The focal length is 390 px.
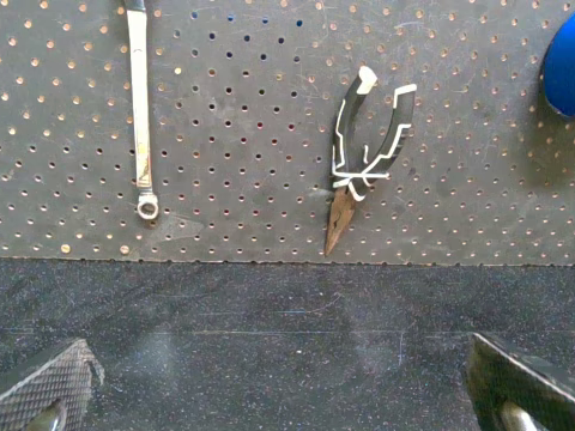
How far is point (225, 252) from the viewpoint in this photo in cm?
36.5

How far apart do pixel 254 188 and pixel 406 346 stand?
178 mm

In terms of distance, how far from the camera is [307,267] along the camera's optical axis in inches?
14.77

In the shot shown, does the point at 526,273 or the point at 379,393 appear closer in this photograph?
the point at 379,393

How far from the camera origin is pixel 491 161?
35.8cm

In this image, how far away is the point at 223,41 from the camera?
28.7cm

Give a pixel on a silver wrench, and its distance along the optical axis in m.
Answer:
(143, 108), 0.296 m

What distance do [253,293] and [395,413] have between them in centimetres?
14.3

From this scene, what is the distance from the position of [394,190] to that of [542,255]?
0.598 feet

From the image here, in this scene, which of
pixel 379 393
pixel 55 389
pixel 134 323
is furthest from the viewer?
pixel 134 323

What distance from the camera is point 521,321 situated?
341 millimetres

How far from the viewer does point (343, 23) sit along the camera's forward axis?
0.956 feet

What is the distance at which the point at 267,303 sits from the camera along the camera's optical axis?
0.328 m

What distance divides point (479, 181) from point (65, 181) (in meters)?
0.367

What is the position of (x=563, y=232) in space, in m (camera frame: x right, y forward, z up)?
(0.276, 0.400, -0.017)

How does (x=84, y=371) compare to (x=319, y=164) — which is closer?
(x=84, y=371)

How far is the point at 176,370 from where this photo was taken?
0.862 feet

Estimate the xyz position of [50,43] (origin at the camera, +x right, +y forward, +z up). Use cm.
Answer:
(-17.2, 27.2, 12.5)
